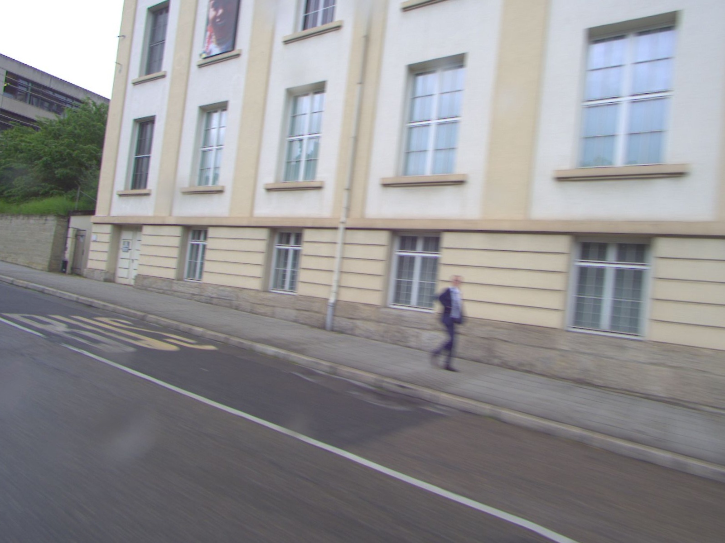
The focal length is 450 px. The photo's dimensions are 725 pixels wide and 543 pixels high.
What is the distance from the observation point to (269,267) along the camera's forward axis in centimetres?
1449

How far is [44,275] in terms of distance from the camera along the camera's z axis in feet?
65.2

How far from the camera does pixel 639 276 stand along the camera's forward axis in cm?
882

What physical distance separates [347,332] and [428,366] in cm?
375

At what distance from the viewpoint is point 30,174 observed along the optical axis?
30.5m

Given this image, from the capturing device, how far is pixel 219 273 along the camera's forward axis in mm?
15492

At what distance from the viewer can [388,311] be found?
11483 mm

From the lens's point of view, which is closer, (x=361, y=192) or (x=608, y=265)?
(x=608, y=265)

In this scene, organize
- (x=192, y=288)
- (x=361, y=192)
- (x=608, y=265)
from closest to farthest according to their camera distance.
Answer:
(x=608, y=265) → (x=361, y=192) → (x=192, y=288)

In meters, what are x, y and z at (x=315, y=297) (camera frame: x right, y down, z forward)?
(-1.35, 0.72, 12.98)

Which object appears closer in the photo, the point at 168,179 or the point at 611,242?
the point at 611,242

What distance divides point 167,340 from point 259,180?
288 inches

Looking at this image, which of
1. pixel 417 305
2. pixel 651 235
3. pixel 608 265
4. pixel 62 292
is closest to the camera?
pixel 651 235

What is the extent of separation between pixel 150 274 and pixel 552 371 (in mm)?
15131

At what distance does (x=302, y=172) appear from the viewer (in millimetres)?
14354

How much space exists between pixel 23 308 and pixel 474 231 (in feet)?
34.4

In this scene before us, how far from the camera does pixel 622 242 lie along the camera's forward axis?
8944 mm

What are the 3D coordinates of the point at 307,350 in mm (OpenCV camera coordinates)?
(-1083, 1527, 8936)

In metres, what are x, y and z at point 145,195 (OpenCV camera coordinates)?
(-8.77, -2.97, 18.78)

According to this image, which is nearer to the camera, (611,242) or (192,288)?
(611,242)

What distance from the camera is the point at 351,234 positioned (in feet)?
40.9

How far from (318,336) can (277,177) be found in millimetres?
6025

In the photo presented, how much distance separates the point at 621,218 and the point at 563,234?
1.14 metres
